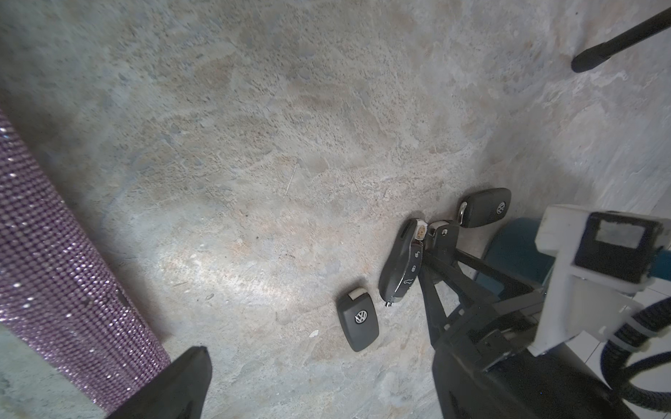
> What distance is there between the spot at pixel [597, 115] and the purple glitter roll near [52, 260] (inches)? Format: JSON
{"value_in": 20.1}
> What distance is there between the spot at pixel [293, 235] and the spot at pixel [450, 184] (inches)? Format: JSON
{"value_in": 6.3}
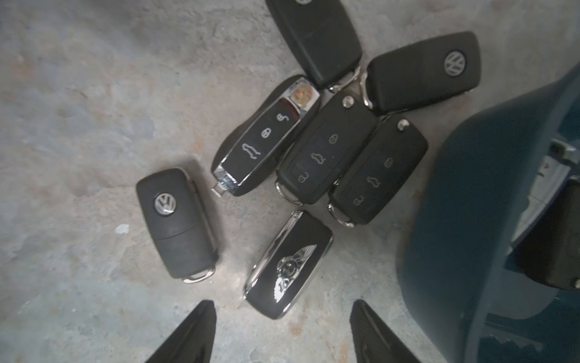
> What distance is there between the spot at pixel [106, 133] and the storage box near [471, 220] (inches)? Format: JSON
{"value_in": 8.4}
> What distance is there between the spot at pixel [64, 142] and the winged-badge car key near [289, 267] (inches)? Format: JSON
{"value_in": 6.7}
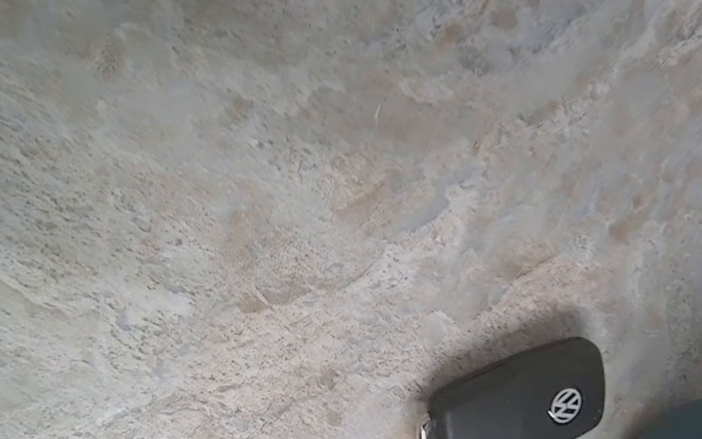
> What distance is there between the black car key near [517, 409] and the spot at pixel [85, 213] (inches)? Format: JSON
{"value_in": 5.5}
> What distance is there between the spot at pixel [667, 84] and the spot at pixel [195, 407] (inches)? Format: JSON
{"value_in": 7.1}
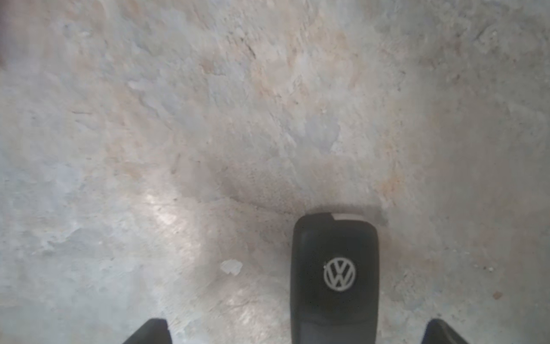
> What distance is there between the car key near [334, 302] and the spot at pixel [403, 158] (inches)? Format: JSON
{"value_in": 2.4}
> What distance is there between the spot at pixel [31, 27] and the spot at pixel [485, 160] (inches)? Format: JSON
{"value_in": 7.7}
